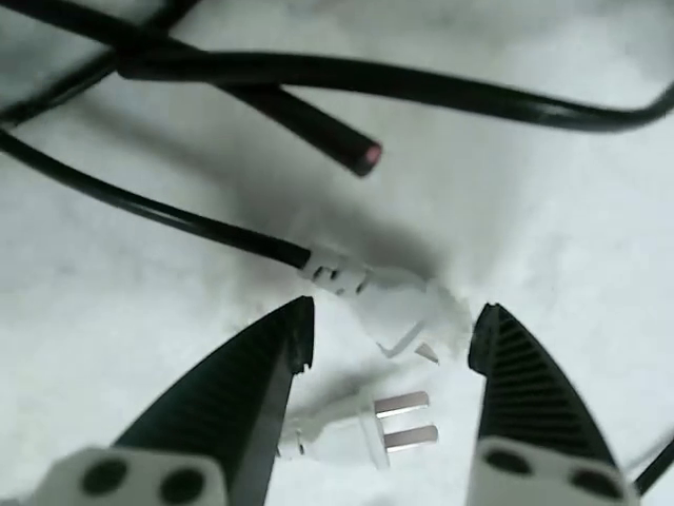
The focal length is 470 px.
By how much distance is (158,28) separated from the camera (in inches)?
3.82

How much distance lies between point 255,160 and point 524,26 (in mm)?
68

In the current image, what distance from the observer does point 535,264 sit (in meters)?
0.134

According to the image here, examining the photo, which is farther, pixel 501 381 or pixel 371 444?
pixel 371 444

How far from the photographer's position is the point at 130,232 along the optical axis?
0.374 ft

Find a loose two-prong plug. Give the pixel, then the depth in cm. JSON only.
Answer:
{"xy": [369, 423], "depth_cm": 14.1}

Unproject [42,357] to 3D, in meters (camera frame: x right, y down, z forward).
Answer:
(-0.079, 0.027, 0.123)

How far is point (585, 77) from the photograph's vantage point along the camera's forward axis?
0.115 metres

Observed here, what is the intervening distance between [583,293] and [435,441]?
64mm

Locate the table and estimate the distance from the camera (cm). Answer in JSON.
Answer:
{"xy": [558, 221], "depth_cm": 13.0}

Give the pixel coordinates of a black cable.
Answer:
(159, 216)

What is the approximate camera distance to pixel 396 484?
0.529ft

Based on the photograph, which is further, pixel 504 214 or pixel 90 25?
pixel 504 214

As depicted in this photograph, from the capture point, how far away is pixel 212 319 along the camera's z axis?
12.6 cm

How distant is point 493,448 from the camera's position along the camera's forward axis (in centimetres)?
7.9

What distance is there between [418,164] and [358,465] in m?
0.095

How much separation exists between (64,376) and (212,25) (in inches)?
3.81

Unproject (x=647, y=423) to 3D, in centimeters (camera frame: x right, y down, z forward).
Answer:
(10.6, 6.0, 16.8)

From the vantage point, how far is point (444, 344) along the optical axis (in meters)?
0.140

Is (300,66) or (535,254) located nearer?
(300,66)
